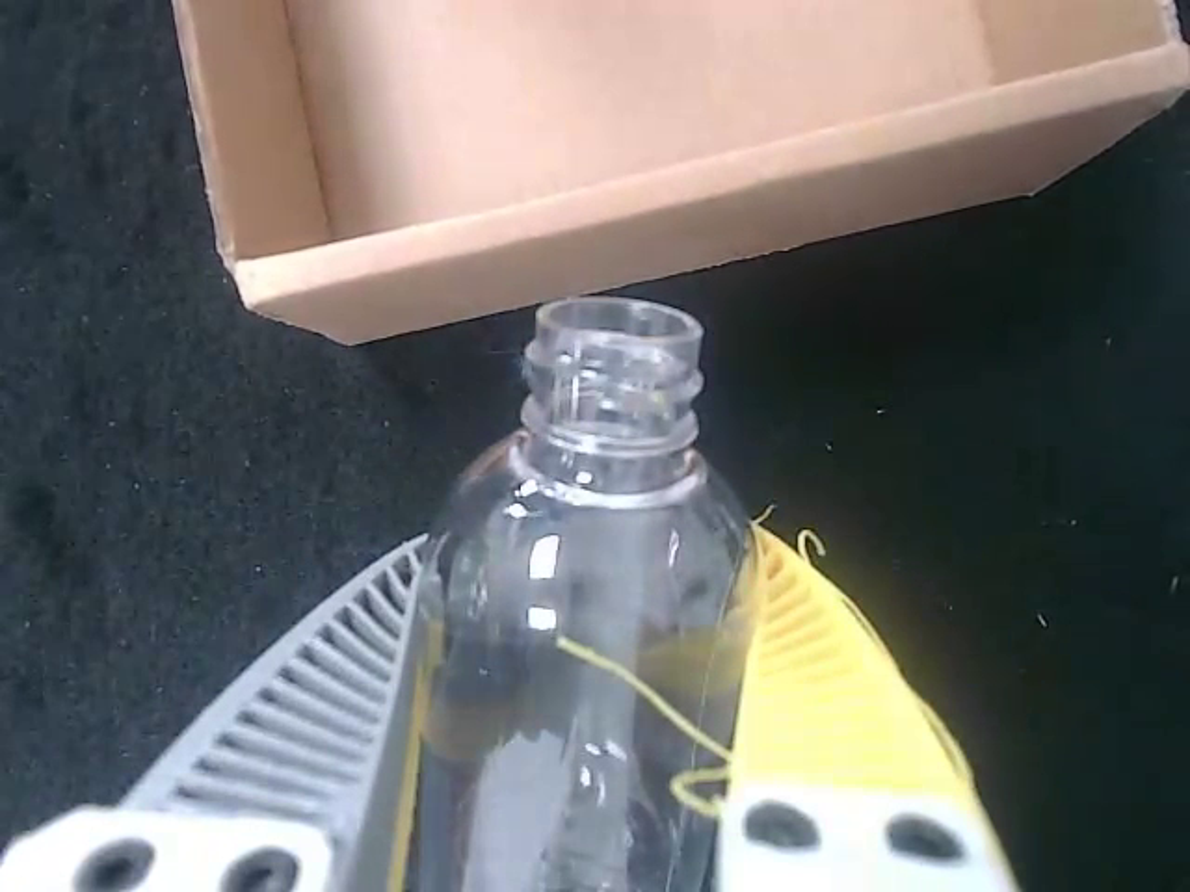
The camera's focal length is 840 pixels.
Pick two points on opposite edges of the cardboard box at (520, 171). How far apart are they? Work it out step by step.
Physical size: about 16.8 cm
Endpoints: (205, 171), (1068, 171)
Size in the image = 1068 - 205 = 863 px
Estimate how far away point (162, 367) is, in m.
0.201
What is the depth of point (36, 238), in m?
0.208
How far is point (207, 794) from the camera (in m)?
0.080
